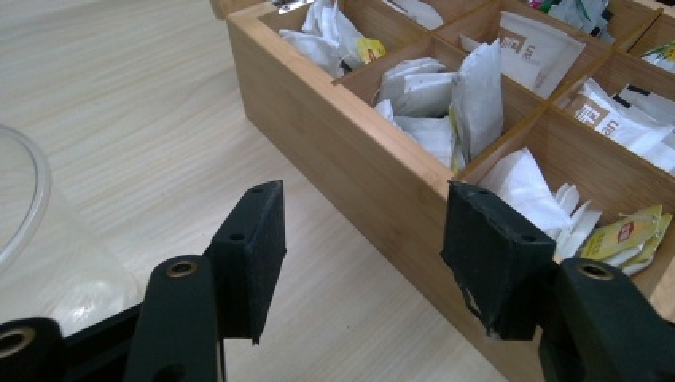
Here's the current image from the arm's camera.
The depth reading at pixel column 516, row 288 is 7.3 cm.
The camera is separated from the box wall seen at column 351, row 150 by 16.1 cm.
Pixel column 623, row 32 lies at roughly 23.0 cm from the camera.
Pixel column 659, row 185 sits 14.0 cm from the camera.
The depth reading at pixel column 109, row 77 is 26.7 cm.
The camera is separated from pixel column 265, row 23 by 19.2 cm.
